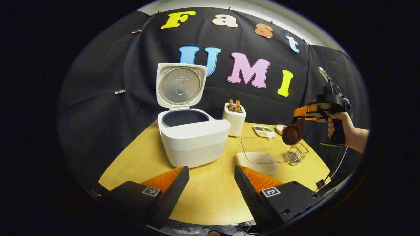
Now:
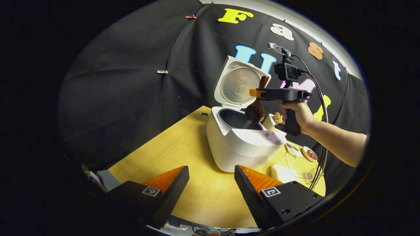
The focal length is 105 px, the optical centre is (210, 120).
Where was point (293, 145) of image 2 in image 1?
[263, 126]
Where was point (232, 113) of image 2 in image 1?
[177, 113]
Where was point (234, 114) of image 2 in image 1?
[179, 114]
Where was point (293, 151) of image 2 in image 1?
[264, 133]
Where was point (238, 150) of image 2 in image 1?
[176, 147]
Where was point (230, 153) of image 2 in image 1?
[172, 152]
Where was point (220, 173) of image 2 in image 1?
hidden
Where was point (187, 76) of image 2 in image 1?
[142, 89]
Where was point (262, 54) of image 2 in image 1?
[206, 48]
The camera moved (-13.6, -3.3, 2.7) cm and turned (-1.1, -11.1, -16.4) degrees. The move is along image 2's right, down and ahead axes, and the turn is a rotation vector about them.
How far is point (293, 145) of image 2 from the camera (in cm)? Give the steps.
Same point in image 1: (263, 126)
Lens distortion: too large to triangulate
Depth by eye ≈ 62.4 cm
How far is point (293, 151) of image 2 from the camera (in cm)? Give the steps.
Same point in image 1: (264, 133)
Lens distortion: too large to triangulate
Depth by eye ≈ 54.4 cm
